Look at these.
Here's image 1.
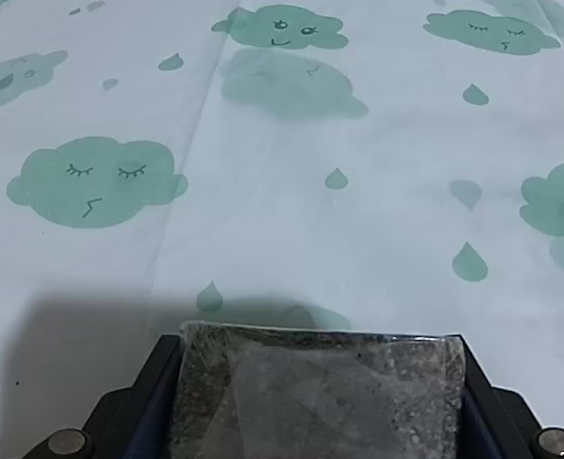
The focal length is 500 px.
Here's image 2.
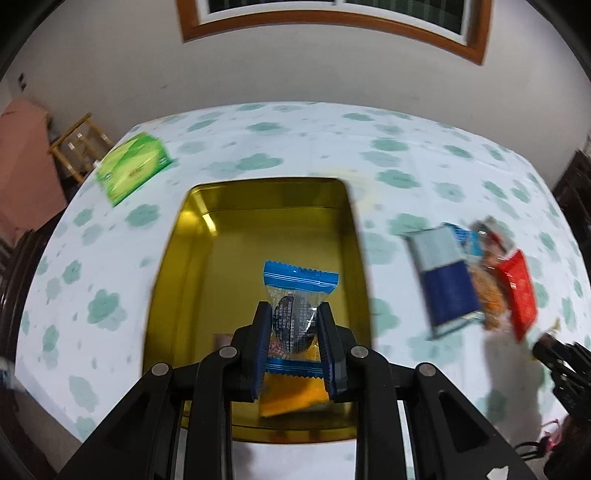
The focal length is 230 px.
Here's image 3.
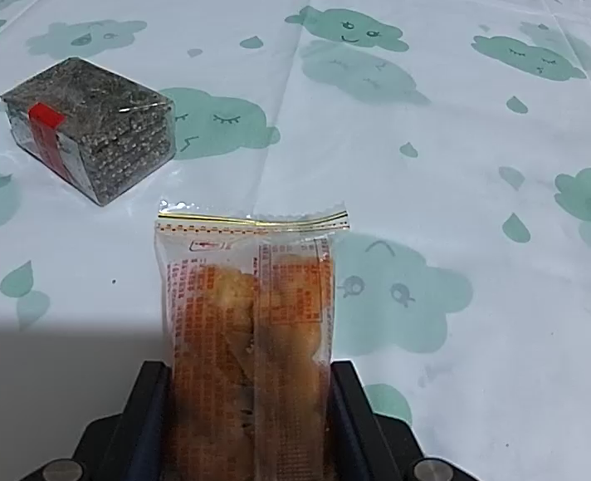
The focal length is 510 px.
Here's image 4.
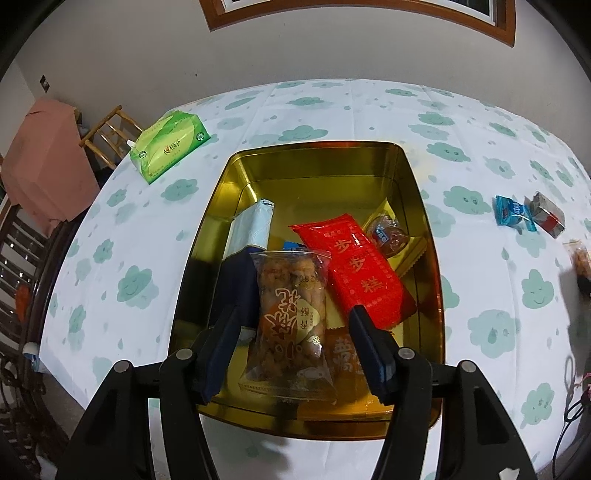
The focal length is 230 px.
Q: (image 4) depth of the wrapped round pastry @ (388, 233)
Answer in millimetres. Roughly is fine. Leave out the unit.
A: 164
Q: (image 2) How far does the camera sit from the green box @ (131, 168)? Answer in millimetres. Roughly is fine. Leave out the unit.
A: 284
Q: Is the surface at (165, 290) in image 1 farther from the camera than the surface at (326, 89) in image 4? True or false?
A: false
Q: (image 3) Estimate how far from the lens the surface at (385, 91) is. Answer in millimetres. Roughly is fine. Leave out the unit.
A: 219
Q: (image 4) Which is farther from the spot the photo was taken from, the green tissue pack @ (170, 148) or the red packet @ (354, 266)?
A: green tissue pack
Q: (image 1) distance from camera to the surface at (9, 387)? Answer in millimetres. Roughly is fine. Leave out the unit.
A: 121
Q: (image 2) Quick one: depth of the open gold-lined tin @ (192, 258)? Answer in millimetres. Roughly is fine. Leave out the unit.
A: 231
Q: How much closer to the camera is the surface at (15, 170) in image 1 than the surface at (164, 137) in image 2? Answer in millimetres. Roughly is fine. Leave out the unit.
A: 231
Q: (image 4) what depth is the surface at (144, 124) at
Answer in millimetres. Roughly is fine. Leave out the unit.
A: 1176
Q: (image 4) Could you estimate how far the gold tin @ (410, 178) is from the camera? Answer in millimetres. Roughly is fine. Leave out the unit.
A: 167
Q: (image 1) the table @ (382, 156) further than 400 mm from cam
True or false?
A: false
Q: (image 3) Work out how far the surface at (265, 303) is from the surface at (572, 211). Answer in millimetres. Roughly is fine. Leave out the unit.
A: 133
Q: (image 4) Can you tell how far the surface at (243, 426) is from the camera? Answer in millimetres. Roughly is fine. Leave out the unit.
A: 97
